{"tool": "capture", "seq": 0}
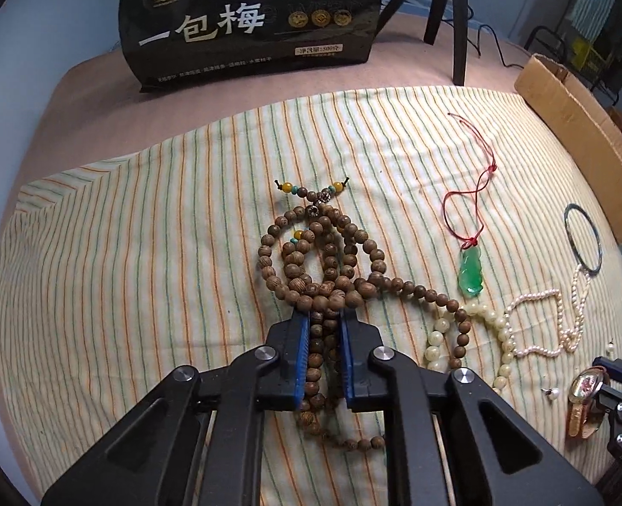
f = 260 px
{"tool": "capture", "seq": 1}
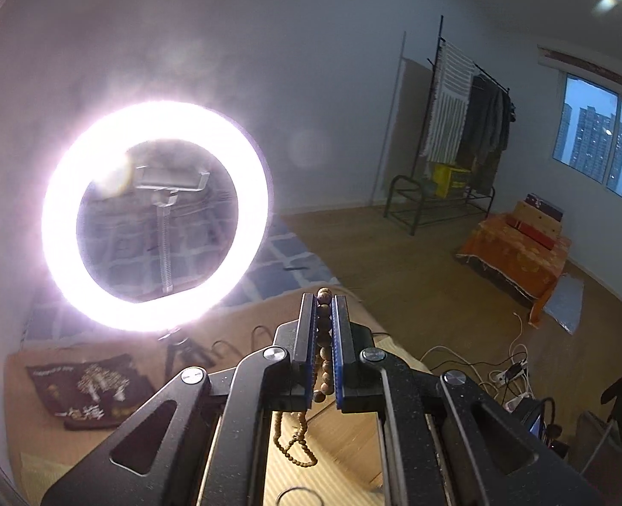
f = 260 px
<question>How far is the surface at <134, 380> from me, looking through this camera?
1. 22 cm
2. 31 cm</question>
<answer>2</answer>
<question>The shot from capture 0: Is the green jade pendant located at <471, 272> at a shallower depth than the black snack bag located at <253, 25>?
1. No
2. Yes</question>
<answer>2</answer>
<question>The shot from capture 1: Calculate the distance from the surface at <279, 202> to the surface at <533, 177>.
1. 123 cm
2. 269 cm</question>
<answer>2</answer>
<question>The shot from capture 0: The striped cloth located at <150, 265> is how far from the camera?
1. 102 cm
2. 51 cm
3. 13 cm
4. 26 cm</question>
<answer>3</answer>
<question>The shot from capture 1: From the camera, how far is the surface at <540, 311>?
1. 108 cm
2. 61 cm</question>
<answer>1</answer>
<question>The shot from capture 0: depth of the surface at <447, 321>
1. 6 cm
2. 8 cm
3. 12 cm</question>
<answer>3</answer>
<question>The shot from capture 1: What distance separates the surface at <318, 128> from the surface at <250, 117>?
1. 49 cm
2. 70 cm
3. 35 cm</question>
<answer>1</answer>
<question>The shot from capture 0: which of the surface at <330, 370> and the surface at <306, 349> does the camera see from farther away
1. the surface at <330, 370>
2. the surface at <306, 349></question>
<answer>1</answer>
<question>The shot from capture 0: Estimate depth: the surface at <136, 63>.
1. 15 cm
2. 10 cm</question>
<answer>1</answer>
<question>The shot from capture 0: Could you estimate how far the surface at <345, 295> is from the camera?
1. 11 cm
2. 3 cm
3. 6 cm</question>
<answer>1</answer>
